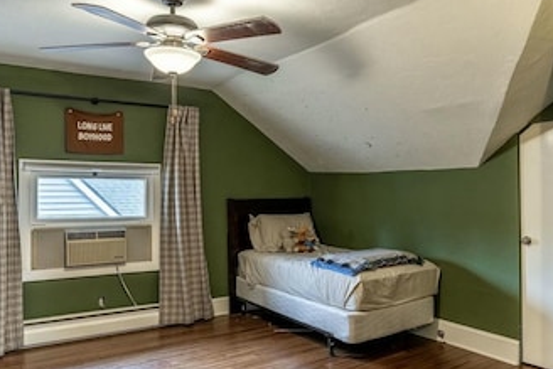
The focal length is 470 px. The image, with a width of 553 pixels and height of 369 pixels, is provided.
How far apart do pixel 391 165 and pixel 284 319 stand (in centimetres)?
188

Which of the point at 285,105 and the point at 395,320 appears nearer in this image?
the point at 395,320

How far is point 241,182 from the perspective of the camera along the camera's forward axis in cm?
528

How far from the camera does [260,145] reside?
17.7ft

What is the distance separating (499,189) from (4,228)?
3983mm

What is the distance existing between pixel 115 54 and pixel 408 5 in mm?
2401

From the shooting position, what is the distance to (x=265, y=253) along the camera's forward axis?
4843 mm

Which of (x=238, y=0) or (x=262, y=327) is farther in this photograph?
(x=262, y=327)

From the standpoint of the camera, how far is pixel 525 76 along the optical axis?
2.82 m

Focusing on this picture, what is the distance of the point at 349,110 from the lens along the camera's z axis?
13.2 ft

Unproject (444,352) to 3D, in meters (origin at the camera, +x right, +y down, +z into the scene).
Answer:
(1.36, 1.36, 3.66)

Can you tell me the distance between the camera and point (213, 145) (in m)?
5.10

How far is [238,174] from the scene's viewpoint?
5258 millimetres

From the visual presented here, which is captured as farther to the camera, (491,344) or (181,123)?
(181,123)

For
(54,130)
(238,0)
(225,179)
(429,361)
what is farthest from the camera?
(225,179)

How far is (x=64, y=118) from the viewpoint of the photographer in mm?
4423

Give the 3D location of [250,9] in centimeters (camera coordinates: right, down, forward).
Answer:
(-15, -105, 290)

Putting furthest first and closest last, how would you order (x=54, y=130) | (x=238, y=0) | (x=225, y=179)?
(x=225, y=179)
(x=54, y=130)
(x=238, y=0)

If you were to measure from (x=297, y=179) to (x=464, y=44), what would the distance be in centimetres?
311

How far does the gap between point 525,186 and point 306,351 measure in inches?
84.9

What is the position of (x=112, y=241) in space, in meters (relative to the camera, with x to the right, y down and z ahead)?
(-1.50, 0.54, 4.49)

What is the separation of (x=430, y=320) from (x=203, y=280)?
2247 mm

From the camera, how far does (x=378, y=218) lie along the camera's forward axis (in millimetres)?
4735
